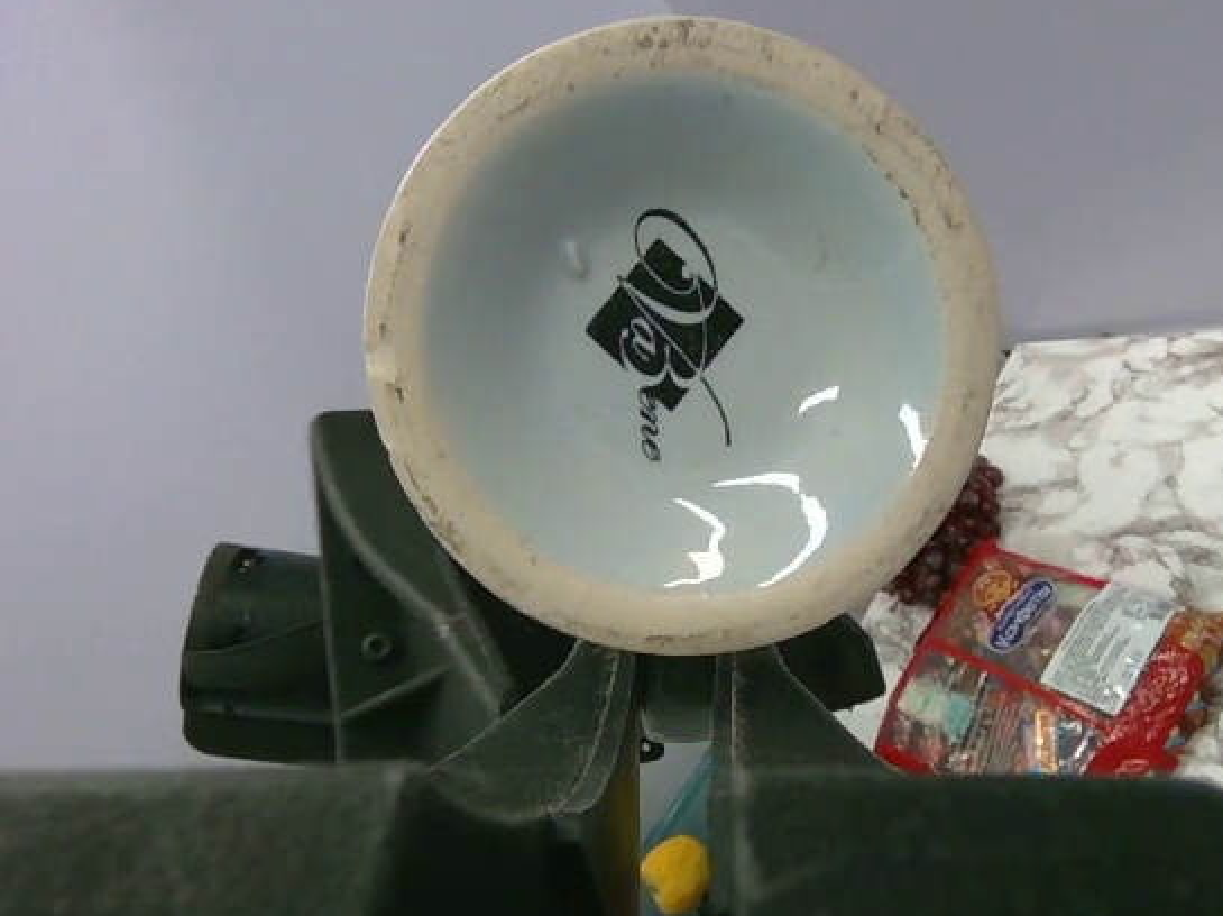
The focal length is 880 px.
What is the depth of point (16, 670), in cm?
58.6
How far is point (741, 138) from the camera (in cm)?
9.0
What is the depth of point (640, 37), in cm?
8.5
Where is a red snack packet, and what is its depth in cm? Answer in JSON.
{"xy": [1044, 672], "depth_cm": 62.9}
